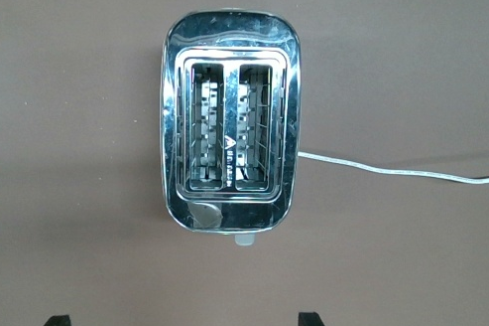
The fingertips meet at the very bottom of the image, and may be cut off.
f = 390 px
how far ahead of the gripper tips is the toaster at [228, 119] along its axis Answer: About 10.7 in.
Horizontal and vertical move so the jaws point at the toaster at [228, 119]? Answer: 1.3 in right and 3.8 in up, then it's aligned.
